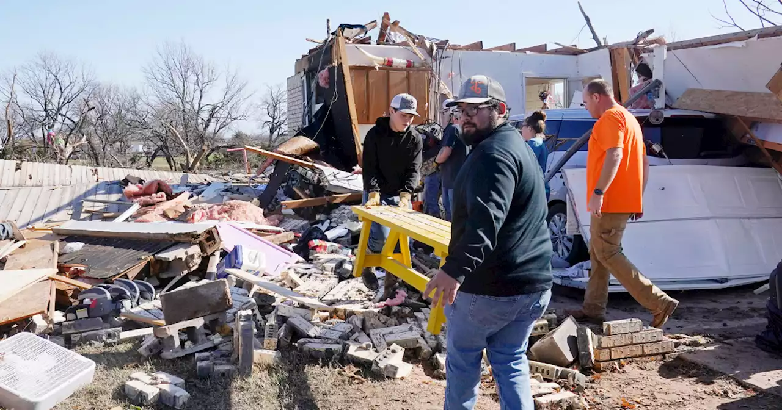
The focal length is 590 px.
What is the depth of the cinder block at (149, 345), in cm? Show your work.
Endpoints: (157, 337), (144, 356)
Physical span ≈ 17.7 cm
Apparent span = sqrt((157 - 144)^2 + (356 - 337)^2) = 23 px
Distance = focal length * physical span / apparent span = 590 * 17.7 / 23 = 454.0 cm
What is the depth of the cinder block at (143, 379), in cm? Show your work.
Endpoints: (129, 375), (157, 383)
Physical span ≈ 19.9 cm
Apparent span = sqrt((157 - 129)^2 + (383 - 375)^2) = 29 px
Distance = focal length * physical span / apparent span = 590 * 19.9 / 29 = 404.9 cm
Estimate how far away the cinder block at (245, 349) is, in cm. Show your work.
Endpoints: (246, 321), (244, 376)
Physical span ≈ 37.8 cm
Apparent span = sqrt((246 - 244)^2 + (376 - 321)^2) = 55 px
Distance = focal length * physical span / apparent span = 590 * 37.8 / 55 = 405.5 cm
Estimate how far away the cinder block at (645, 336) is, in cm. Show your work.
Endpoints: (632, 338), (663, 333)
Physical span ≈ 23.4 cm
Apparent span = sqrt((663 - 632)^2 + (338 - 333)^2) = 31 px
Distance = focal length * physical span / apparent span = 590 * 23.4 / 31 = 445.4 cm
